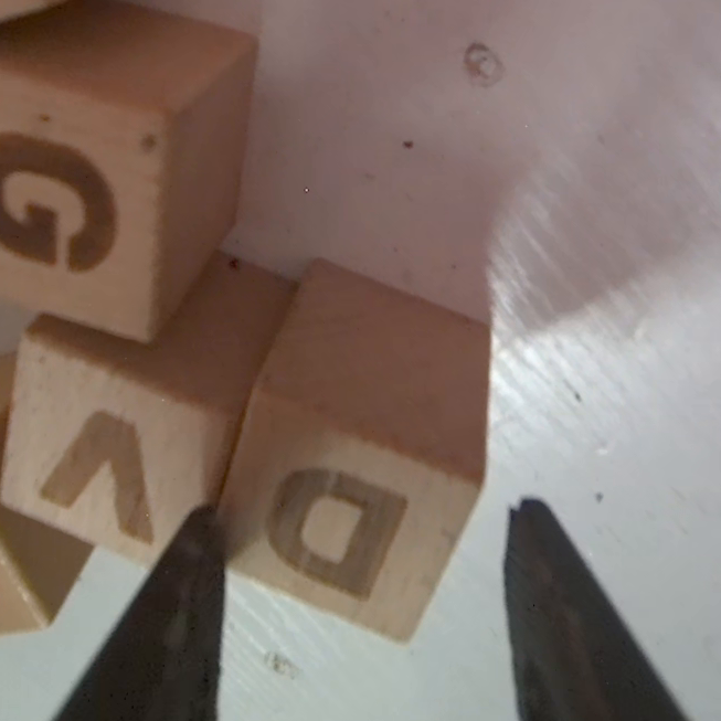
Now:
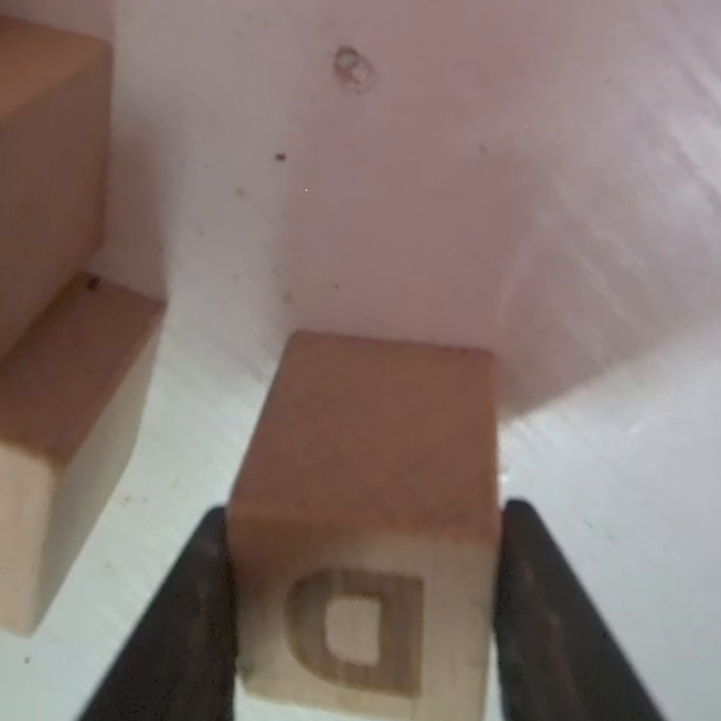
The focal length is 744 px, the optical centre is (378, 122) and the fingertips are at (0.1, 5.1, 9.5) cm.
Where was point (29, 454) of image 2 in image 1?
[207, 412]
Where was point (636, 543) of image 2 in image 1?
out of view
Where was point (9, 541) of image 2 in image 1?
[180, 494]
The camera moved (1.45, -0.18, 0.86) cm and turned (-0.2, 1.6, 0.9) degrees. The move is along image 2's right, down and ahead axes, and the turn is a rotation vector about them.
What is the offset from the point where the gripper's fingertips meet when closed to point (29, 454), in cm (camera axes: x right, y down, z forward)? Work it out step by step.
Same point in image 1: (207, 412)
Lens distortion: small
Without the rotation = (207, 412) rotated by (0.2, -1.6, -0.9) degrees = (190, 414)
Disparity in x = 190 - 29 = 161 px
Pixels from centre = 190 - 378 = -188 px
Depth = (focal length * move right - pixels from centre * move ahead) / disparity = (744 * 1.45 - (-188) * 0.86) / 161 = (1078.8 - (-161.68)) / 161 = 1240.48 / 161 = 7.7 cm
Right of the camera: about -3.6 cm
Down from the camera: about 3.2 cm
From the fingertips = (right, down, depth) - fingertips = (-3.6, 3.2, 7.7) - (0.1, 5.1, 9.5) = (-3.7, -1.9, -1.8) cm
If I closed now, would that point be between the fingertips? no
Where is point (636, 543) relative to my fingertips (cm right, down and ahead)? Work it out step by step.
Same point in image 1: out of view, so can't triangulate
Depth: about 11.4 cm
Right of the camera: about 4.0 cm
Down from the camera: about 6.0 cm
From the fingertips = (right, down, depth) - fingertips = (4.0, 6.0, 11.4) - (0.1, 5.1, 9.5) = (3.9, 0.9, 1.9) cm
If I closed now, would that point be between the fingertips? maybe
